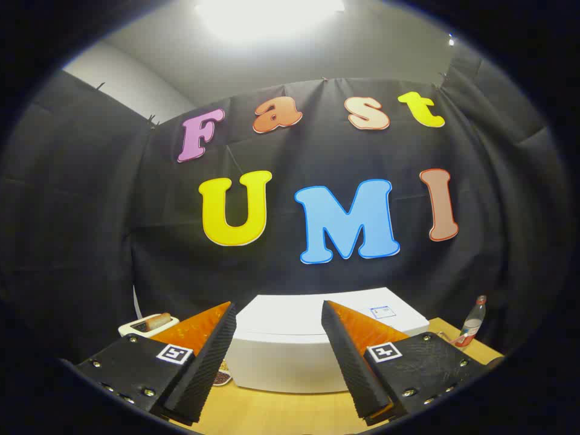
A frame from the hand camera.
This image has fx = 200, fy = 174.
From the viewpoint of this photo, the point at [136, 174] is 78.9 centimetres away.
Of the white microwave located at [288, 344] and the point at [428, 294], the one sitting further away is the point at [428, 294].
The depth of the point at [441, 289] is 53.0 centimetres.
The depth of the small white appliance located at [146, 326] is 36.7 centimetres.
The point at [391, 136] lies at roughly 64.8 centimetres from the camera.
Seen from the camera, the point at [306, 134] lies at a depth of 71.7 centimetres.
